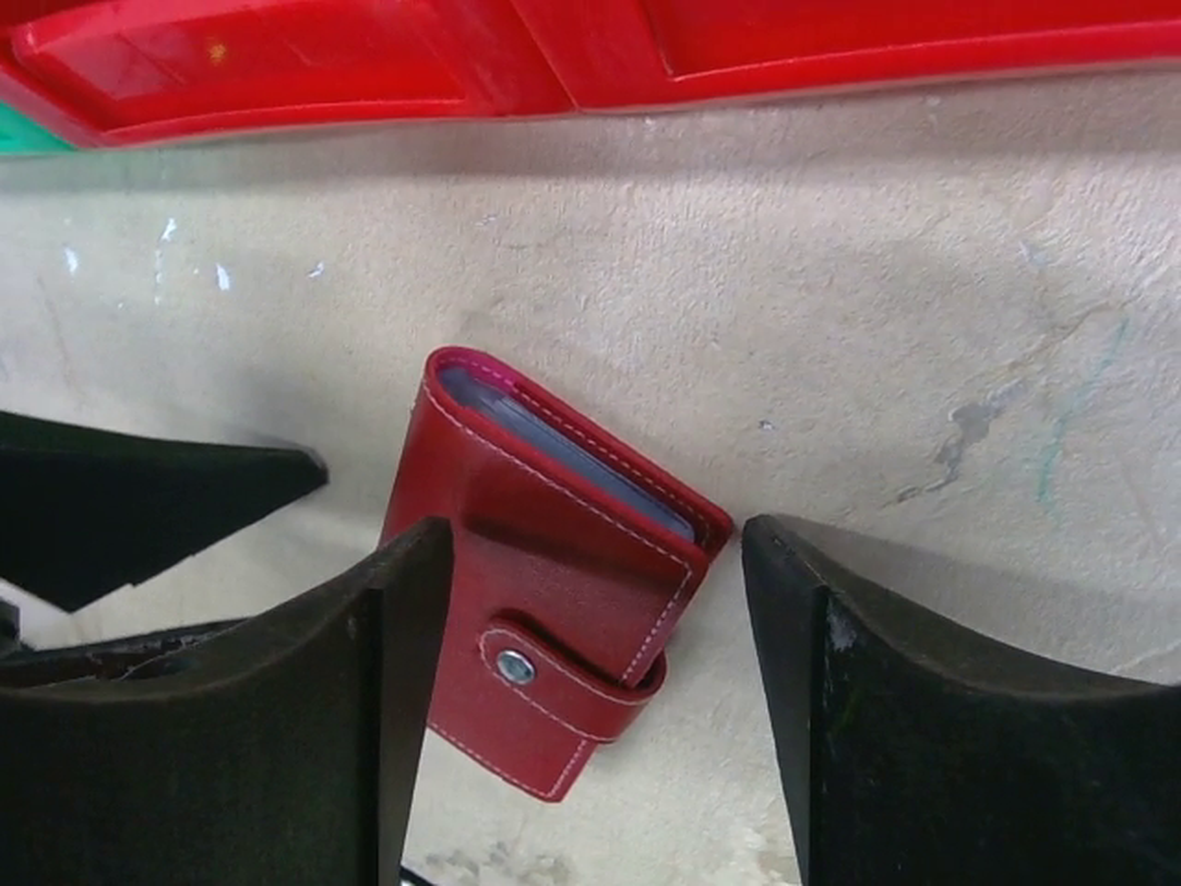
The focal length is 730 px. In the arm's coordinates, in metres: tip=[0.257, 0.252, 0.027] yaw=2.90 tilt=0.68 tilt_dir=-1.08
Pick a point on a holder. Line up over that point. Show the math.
Holder: at (554, 571)
Spot straight below the gripper: (597, 529)
Gap right in the image ≈ -0.009 m
Gap up in the image ≈ -0.010 m
Image right, in the arm's axes = (cos(yaw), sin(yaw)) = (cos(2.90), sin(2.90)) = (-0.971, 0.239)
Image up, in the arm's axes = (-sin(yaw), cos(yaw)) = (-0.239, -0.971)
Move = gap right · image right + gap up · image up = -0.009 · (-0.971, 0.239) + (-0.010) · (-0.239, -0.971) = (0.011, 0.008) m
Target = tip + move = (0.257, 0.252) + (0.011, 0.008) = (0.268, 0.260) m
Distance to move = √(0.011² + 0.008²) = 0.014 m
Already lined up (within 0.02 m)? 0.014 < 0.02, so yes
